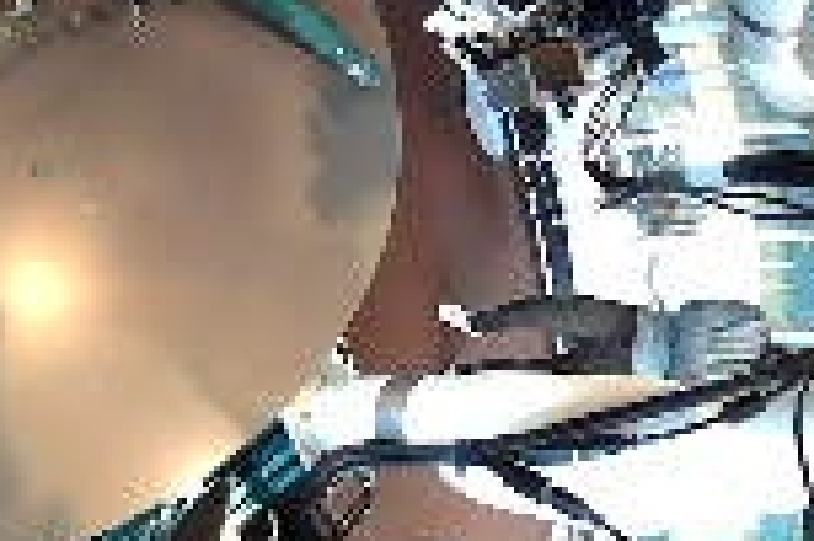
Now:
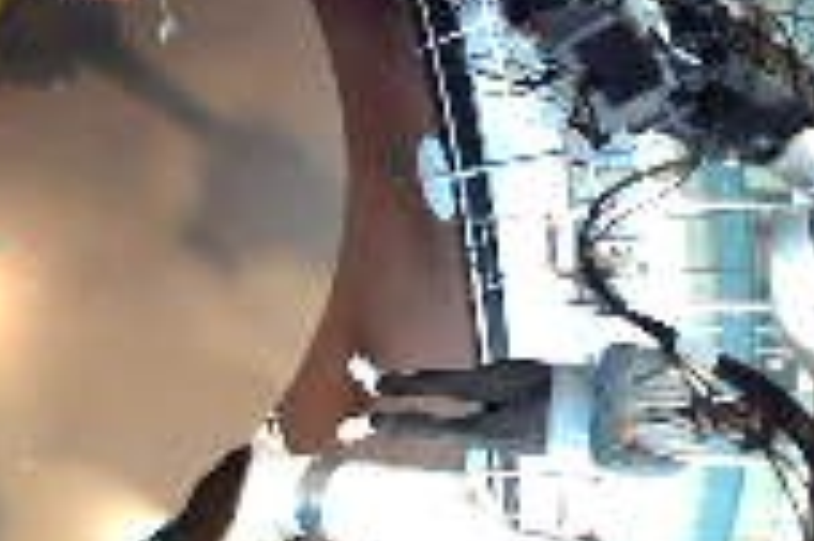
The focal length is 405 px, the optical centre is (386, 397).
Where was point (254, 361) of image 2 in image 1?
[330, 280]
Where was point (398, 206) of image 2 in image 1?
[455, 146]
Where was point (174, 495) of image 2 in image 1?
[259, 411]
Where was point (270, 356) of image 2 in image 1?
[345, 269]
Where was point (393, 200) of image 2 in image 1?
[449, 139]
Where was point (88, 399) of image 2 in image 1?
[165, 318]
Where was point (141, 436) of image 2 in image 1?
[221, 355]
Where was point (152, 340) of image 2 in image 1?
[226, 258]
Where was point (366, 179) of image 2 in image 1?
[417, 121]
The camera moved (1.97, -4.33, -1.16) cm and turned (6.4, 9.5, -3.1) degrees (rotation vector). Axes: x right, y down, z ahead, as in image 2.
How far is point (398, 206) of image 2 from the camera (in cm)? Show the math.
Same point in image 1: (455, 146)
Lens distortion: too large to triangulate
Depth: about 222.8 cm
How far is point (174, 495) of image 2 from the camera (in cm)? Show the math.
Same point in image 1: (259, 411)
Lens distortion: too large to triangulate
Depth: about 34.5 cm
